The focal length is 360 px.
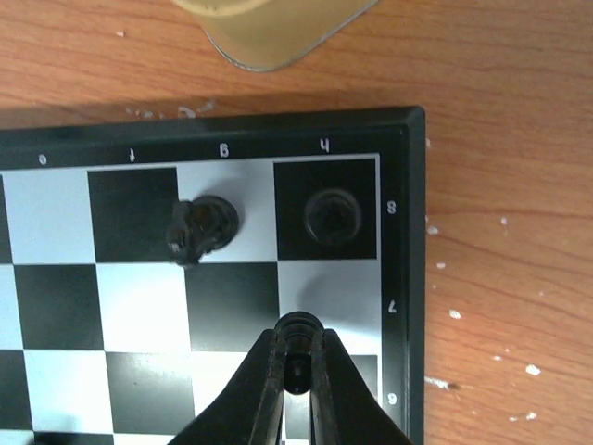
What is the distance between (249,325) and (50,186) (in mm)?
82

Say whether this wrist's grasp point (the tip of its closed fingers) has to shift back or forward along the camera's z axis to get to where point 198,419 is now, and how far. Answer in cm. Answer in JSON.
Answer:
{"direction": "back", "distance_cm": 4.4}

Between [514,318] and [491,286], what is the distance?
15 mm

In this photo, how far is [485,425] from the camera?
133 mm

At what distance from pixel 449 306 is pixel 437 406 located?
0.039 metres

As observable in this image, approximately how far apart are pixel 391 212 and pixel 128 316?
9.5cm

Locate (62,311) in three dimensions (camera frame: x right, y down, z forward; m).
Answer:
(-0.083, 0.032, 0.127)

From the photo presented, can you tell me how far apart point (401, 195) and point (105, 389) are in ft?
0.404

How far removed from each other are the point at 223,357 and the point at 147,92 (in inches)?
3.88

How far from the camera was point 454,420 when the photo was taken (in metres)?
0.134

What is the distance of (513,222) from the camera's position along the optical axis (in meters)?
0.124

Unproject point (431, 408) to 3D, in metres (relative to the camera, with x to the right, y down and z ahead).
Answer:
(0.051, 0.070, 0.134)

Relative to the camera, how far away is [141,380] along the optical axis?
0.416 feet

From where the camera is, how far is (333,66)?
12.4cm

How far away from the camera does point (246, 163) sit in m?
0.114

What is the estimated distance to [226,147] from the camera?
11.4cm

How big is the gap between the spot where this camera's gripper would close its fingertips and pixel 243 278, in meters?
0.033

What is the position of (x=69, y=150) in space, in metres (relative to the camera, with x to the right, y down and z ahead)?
(-0.075, -0.023, 0.120)

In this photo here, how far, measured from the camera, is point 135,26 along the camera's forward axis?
0.426 ft

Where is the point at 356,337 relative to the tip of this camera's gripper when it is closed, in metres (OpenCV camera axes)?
(0.018, 0.005, 0.022)

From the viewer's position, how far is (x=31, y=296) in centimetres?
12.7

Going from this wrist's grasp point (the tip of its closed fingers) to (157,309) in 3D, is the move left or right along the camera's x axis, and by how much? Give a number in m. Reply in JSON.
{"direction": "left", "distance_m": 0.048}
